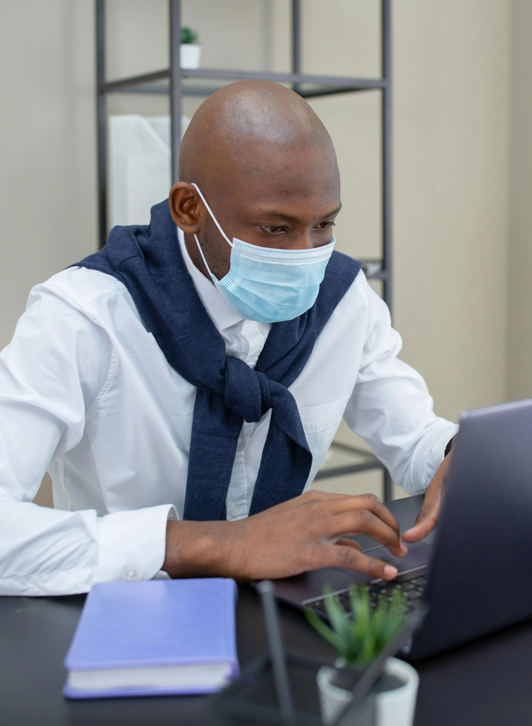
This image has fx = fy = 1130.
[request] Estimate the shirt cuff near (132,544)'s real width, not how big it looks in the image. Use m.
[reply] 0.075m.
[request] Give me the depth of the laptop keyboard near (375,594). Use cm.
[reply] 102.0cm.
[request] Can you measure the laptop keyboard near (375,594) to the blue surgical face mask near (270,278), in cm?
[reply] 45.2cm.
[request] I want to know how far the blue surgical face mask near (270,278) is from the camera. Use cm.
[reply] 133.6cm.
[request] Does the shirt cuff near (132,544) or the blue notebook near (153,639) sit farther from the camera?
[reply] The shirt cuff.
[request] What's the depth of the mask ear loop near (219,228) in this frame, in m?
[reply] 1.337m.
